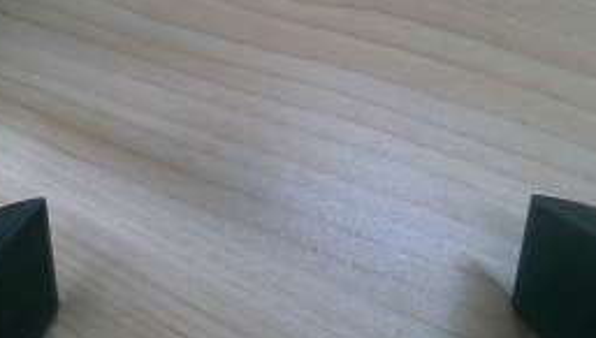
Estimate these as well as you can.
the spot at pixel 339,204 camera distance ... 10.9 centimetres
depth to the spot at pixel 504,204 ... 11.2 centimetres
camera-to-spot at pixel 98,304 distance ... 9.3 centimetres
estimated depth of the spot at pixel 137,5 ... 13.2 centimetres
